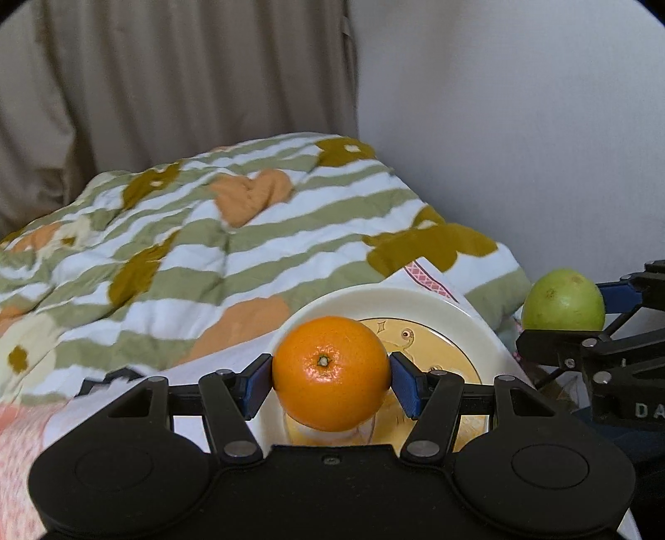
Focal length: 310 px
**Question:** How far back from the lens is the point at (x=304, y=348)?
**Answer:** Roughly 13.2 cm.

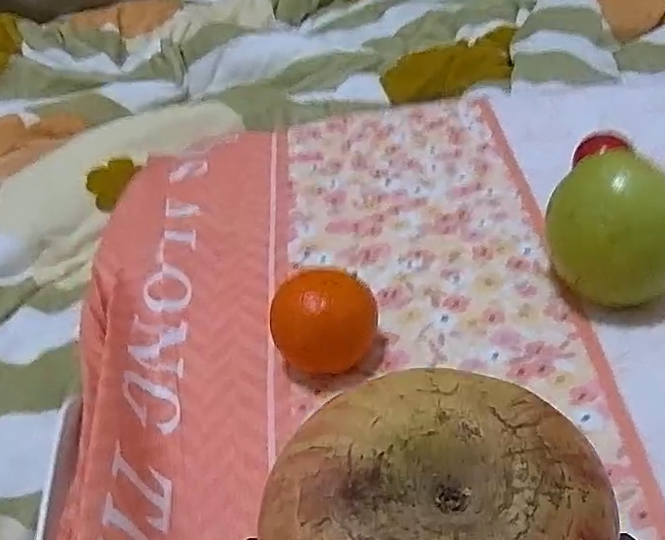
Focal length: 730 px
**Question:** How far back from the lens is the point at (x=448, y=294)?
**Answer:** Roughly 27.3 cm.

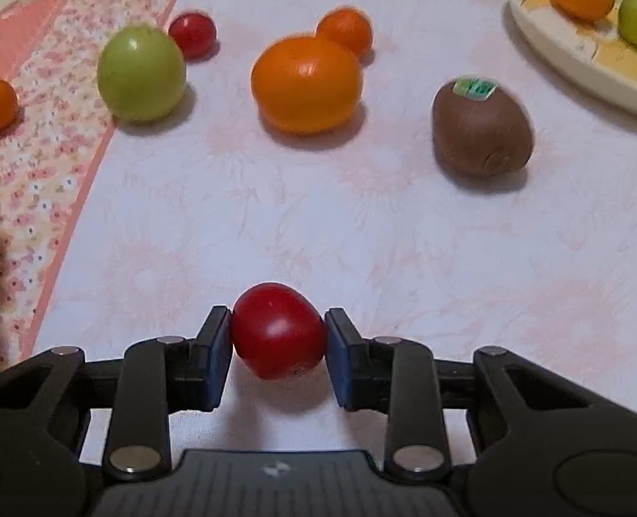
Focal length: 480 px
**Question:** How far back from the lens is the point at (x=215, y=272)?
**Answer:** Roughly 21.1 cm.

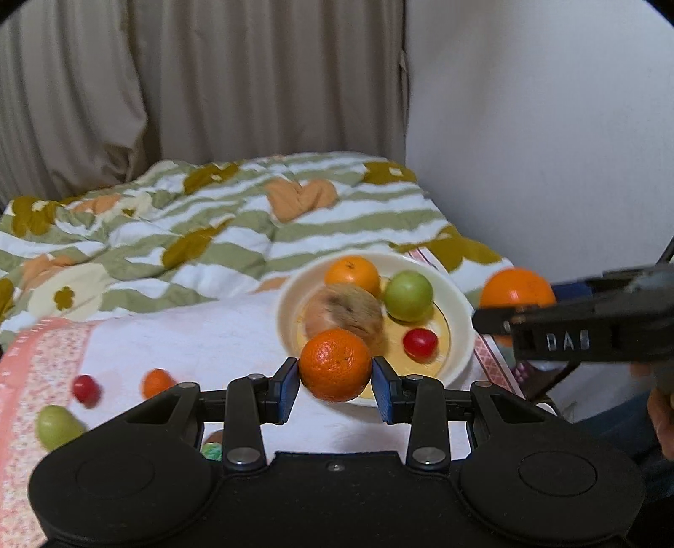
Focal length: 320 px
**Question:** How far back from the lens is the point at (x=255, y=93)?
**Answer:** Roughly 109.0 cm.

